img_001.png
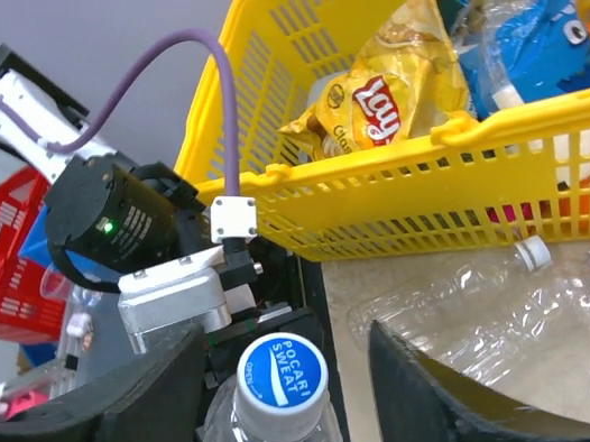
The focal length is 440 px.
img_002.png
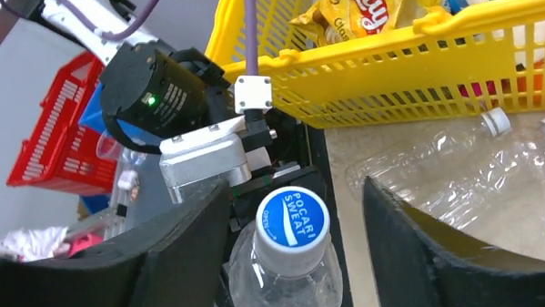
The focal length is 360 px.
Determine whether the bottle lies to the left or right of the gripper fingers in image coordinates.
right

